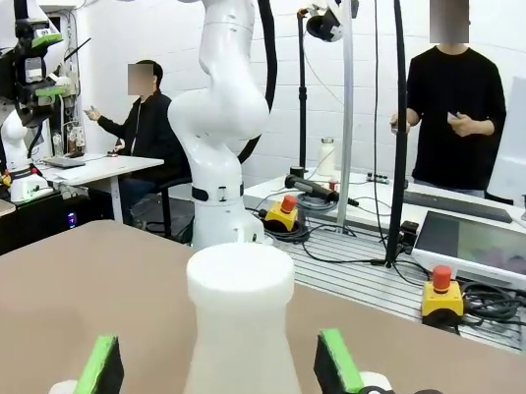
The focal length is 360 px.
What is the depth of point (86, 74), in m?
4.149
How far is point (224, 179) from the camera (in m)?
0.739
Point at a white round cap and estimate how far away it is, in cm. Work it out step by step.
Position in the image: (237, 274)
Endpoints: (187, 275), (293, 275)
Apparent size = 293 − 187 = 106 px
Actual size ≈ 4.8 cm
Depth = focal length × actual size / apparent size = 360 × 4.8 / 106 = 16.3 cm
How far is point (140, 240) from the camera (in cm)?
64.6
